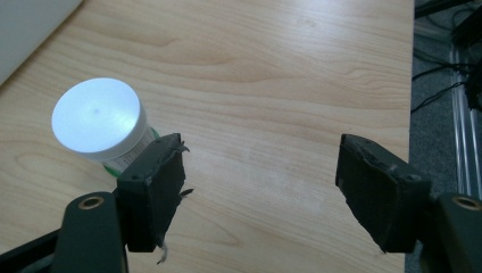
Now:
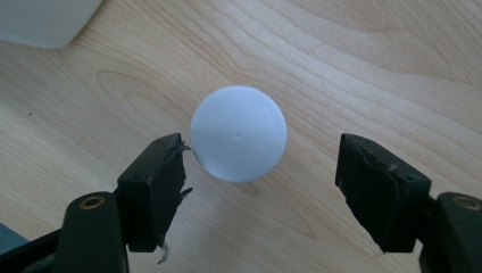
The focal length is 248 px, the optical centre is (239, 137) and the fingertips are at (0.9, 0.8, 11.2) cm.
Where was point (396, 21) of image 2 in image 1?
[233, 55]
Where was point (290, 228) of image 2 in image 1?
[211, 242]
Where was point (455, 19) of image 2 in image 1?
[271, 47]
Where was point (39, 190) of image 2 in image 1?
out of view
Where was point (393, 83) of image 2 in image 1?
[250, 90]
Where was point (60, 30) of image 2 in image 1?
out of view
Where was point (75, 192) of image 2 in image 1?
out of view
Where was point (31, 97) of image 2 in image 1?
out of view
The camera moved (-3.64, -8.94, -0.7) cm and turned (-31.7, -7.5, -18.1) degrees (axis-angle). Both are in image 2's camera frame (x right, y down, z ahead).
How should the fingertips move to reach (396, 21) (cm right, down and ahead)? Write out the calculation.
Same point in image 1: (233, 55)
Lens distortion: small
With the camera's turn undone = (233, 55) rotated by (31.7, 7.5, 18.1) degrees = (339, -148)
Parallax in y = -148 − 21 = -169 px
Pixels from centre = -148 − 137 = -285 px
Depth = (focal length × move down − pixels from centre × move ahead) / parallax = (248 × (-8.94) − (-285) × (-0.7)) / (-169) = (-2217.12 − 199.5) / (-169) = -2416.62 / (-169) = 14.3 cm
Right of the camera = (x − centre x) × depth / focal length = (396 − 239) × 14.3 / 248 = 9.1 cm
Down from the camera = (y − centre y) × depth / focal length = (21 − 137) × 14.3 / 248 = -6.7 cm
Offset = (right, down, depth) − fingertips = (9.1, -6.7, 14.3) − (0.9, 0.8, 11.2) = (8.2, -7.5, 3.1) cm
Is that point where the fingertips would close? no
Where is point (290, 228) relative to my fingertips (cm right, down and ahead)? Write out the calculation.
Same point in image 1: (211, 242)
Lens distortion: small
With the camera's turn undone = (211, 242) rotated by (31.7, 7.5, 18.1) degrees = (237, 93)
Parallax in y = 93 − 228 = -135 px
Pixels from centre = 93 − 137 = -44 px
Depth = (focal length × move down − pixels from centre × move ahead) / parallax = (248 × (-8.94) − (-44) × (-0.7)) / (-135) = (-2217.12 − 30.8) / (-135) = -2247.92 / (-135) = 16.7 cm
Right of the camera = (x − centre x) × depth / focal length = (290 − 239) × 16.7 / 248 = 3.4 cm
Down from the camera = (y − centre y) × depth / focal length = (228 − 137) × 16.7 / 248 = 6.1 cm
Offset = (right, down, depth) − fingertips = (3.4, 6.1, 16.7) − (0.9, 0.8, 11.2) = (2.5, 5.3, 5.5) cm
Is that point where the fingertips would close? no
